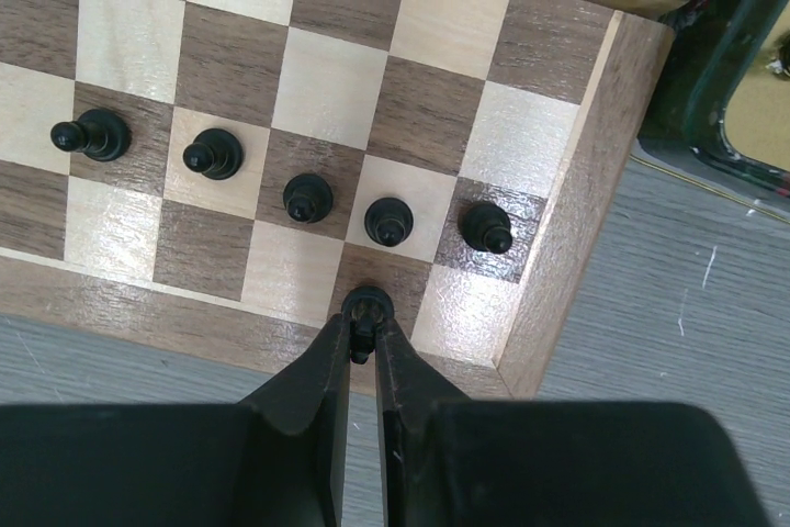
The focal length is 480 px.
- Can the hand, opened 4.1 centimetres, get around the pawn seen at [93, 136]? Yes or no?
- yes
- Depth of the board seen at [449, 104] from the viewer, in cm?
- around 14.6 centimetres
